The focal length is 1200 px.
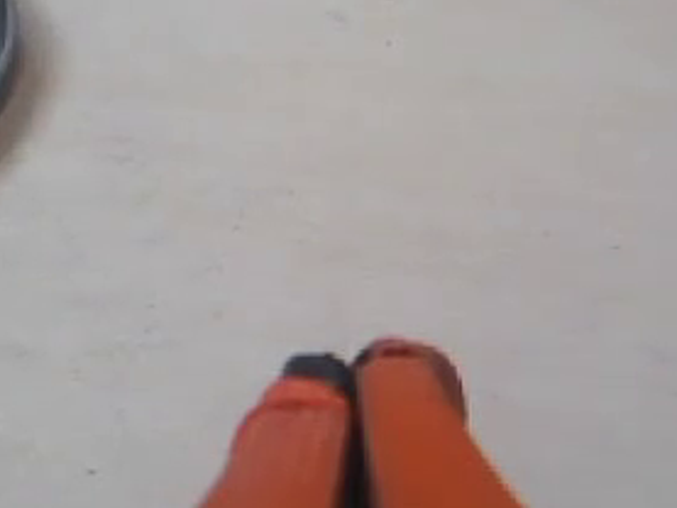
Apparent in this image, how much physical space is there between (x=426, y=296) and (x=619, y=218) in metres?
0.070

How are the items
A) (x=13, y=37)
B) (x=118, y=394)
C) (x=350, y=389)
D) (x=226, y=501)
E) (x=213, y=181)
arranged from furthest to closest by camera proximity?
1. (x=13, y=37)
2. (x=213, y=181)
3. (x=118, y=394)
4. (x=350, y=389)
5. (x=226, y=501)

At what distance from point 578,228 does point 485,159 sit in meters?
0.046

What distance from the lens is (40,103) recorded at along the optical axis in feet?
1.536

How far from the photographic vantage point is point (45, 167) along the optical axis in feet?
1.432

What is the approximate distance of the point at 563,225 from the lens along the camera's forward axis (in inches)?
15.16

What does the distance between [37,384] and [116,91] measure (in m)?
0.149

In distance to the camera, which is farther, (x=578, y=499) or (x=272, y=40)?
(x=272, y=40)

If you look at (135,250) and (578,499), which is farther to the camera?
(135,250)

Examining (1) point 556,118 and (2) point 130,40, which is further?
(2) point 130,40

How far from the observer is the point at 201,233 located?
400mm

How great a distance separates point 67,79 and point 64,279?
120 mm

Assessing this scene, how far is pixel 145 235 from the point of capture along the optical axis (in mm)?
402

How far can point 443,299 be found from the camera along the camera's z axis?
1.201 feet

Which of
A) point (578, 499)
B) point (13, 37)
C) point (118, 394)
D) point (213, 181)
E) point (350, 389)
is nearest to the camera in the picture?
point (350, 389)

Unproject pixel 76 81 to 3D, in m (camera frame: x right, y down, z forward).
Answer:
(-0.104, -0.069, 0.477)

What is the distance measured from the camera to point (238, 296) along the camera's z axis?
0.376 meters

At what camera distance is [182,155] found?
43.3 centimetres

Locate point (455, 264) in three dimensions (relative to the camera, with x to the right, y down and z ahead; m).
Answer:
(0.036, 0.003, 0.376)

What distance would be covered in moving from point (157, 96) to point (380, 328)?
0.155m

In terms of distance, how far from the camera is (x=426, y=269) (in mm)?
377

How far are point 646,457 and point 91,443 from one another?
5.85 inches

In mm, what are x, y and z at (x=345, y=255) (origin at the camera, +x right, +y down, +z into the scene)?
(2, 0, 385)
